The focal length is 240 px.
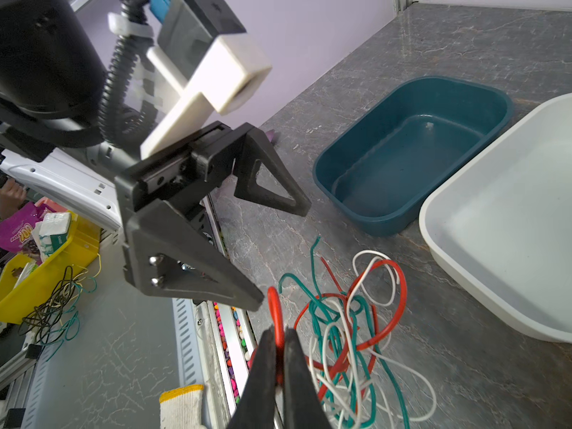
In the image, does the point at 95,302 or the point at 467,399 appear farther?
the point at 95,302

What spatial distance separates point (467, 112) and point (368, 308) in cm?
30.3

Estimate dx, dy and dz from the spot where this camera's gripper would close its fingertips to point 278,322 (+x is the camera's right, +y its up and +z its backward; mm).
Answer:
(2, 10, 6)

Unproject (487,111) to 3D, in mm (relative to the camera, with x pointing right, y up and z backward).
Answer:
(271, 131, -331)

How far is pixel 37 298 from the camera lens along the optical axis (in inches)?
24.15

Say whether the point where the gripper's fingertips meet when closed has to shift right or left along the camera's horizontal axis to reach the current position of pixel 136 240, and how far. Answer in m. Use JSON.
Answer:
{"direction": "left", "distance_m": 0.074}

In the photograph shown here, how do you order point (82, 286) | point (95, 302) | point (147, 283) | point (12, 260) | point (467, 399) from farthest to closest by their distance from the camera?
point (12, 260)
point (82, 286)
point (95, 302)
point (467, 399)
point (147, 283)

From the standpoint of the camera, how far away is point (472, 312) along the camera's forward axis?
26.8 cm

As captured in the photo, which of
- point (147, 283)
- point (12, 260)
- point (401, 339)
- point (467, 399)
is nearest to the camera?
point (147, 283)

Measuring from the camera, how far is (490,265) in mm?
280

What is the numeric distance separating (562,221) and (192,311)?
51.3 cm

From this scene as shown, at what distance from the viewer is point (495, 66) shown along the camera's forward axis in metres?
0.42

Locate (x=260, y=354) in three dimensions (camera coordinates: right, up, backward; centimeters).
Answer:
(-0.8, -4.1, -7.6)

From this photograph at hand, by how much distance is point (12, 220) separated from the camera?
0.63 m

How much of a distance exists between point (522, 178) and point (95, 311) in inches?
31.57

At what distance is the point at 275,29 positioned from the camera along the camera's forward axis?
1.933ft

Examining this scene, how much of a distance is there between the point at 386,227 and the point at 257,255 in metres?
0.22

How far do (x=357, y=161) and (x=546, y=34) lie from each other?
36.0 centimetres

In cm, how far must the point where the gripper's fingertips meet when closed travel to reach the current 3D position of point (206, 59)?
11.6

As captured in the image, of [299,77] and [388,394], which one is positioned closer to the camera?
[388,394]

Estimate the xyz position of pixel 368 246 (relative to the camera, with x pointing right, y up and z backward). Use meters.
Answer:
(0.118, -0.043, -0.352)

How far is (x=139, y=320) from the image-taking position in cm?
46.9

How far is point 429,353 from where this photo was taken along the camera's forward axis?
0.27 metres

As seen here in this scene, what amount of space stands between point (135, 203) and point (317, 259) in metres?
0.29

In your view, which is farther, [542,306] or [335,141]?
[335,141]

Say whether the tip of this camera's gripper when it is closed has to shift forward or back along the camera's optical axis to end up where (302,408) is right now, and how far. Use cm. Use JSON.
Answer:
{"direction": "back", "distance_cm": 3.5}

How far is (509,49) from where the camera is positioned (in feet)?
1.38
